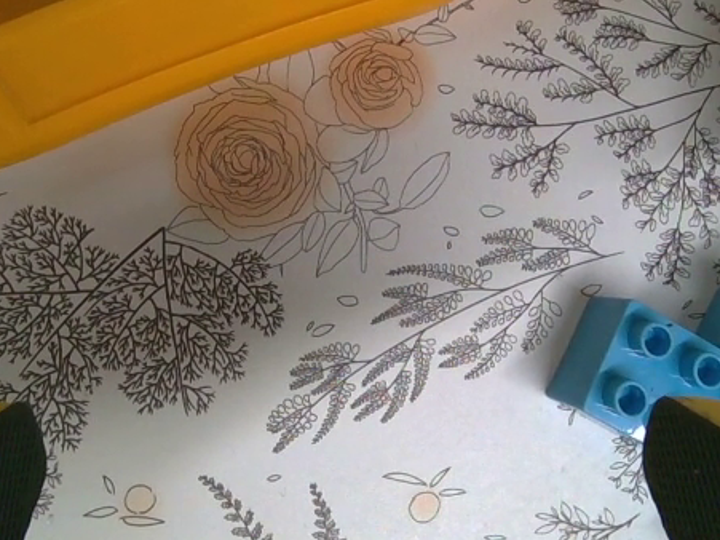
Q1. Is the orange bin @ (66, 69) too far for the gripper's fingertips, given they can travel 2 inches at most? True or false?
A1. true

Q2. With respect to the picture, does the orange bin @ (66, 69) head down or up to reach the smaller blue brick @ (628, 360)?
A2. down

Q3. Moving left or right — which one takes the gripper away from the smaller blue brick @ (628, 360)?
A3. left

Q4. Advancing 4.8 inches: do the gripper fingertips pass the smaller blue brick @ (628, 360)? True or false?
A4. true

